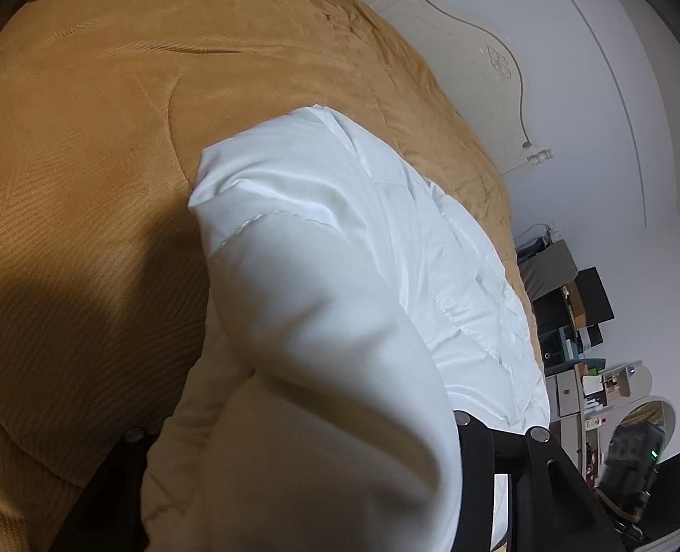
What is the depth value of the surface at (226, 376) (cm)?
7.5
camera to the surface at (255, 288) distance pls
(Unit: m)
0.073
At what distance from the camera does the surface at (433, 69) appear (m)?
1.253
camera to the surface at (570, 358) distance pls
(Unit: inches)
49.8
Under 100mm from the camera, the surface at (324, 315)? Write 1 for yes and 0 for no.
1
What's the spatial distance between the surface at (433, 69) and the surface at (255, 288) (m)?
1.774
